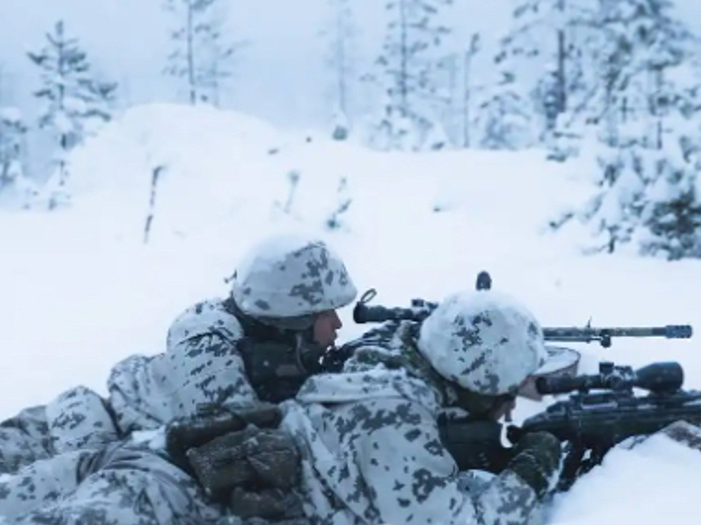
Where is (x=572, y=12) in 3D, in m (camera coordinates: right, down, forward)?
(5.25, -5.87, 24.36)

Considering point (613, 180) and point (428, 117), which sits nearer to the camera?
point (613, 180)

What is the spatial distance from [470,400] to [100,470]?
5.56ft

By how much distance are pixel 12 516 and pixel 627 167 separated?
9.45m

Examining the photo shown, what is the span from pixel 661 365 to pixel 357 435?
5.07 ft

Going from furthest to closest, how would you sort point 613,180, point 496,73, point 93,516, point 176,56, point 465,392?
point 176,56
point 496,73
point 613,180
point 465,392
point 93,516

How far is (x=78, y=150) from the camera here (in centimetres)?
2784

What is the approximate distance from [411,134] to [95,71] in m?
12.2

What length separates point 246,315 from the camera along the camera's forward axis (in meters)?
5.31

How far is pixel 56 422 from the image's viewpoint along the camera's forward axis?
18.1ft

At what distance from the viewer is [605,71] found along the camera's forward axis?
777 inches

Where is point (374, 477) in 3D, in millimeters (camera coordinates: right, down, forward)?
(100, 884, 4044)

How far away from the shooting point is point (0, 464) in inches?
209

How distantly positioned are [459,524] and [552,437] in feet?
2.37

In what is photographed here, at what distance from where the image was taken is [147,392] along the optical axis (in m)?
5.52

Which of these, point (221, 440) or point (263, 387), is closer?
point (221, 440)

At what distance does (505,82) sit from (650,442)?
2905 centimetres

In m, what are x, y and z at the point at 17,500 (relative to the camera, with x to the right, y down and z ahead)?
(-1.40, 1.00, 4.13)

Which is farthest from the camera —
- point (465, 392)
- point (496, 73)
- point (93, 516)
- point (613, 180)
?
point (496, 73)

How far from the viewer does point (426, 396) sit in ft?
14.3

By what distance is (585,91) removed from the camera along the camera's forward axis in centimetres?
2451

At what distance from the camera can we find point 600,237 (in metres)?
12.6

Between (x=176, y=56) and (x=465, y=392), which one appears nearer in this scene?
(x=465, y=392)
